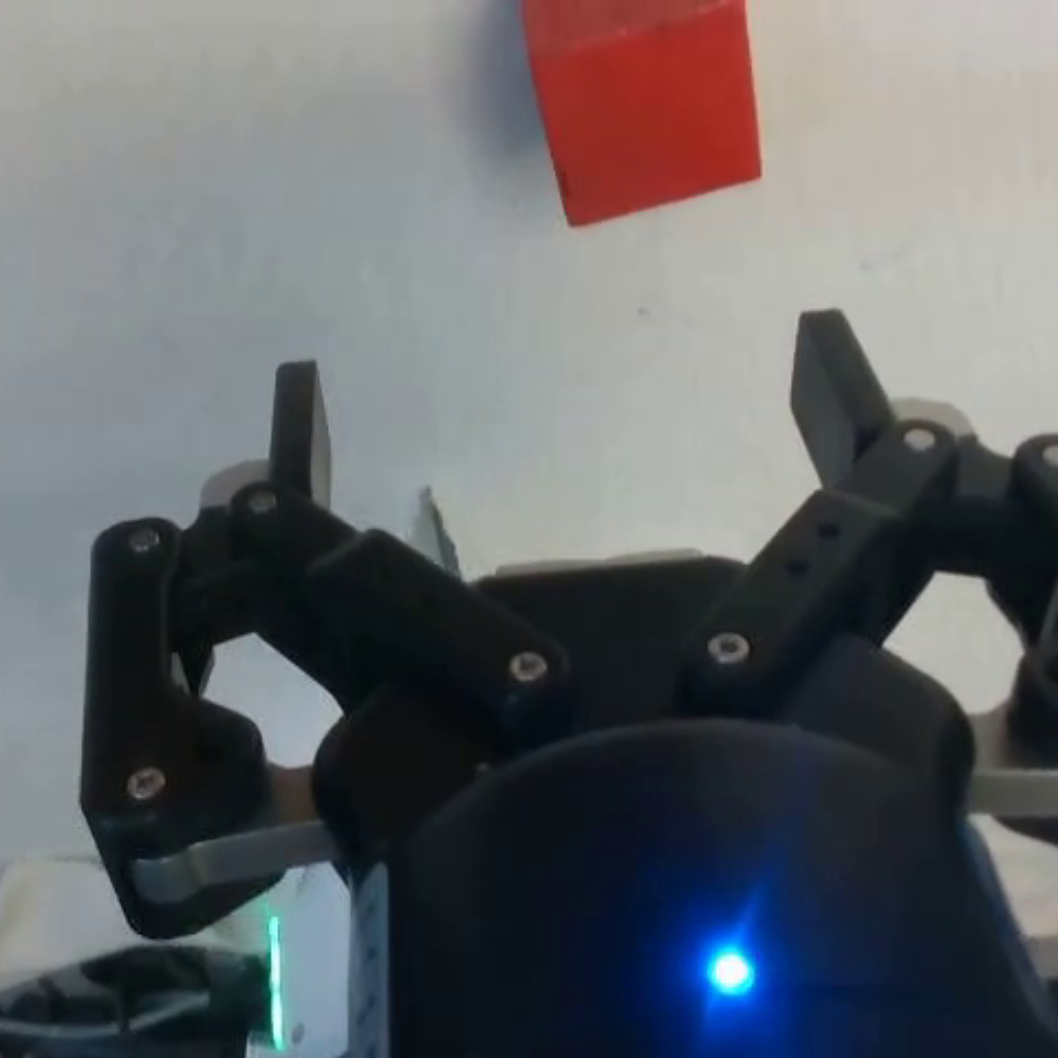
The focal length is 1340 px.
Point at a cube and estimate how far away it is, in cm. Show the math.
Pixel: (640, 100)
Edges: (541, 114), (754, 92)
Apparent span = √((754 - 541)² + (114 - 92)²) = 214 px
Actual span ≈ 4.9 cm
Depth = focal length × actual span / apparent span = 1340 × 4.9 / 214 = 30.7 cm
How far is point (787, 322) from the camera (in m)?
0.429
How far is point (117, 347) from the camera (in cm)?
42.7
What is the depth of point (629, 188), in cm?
33.0
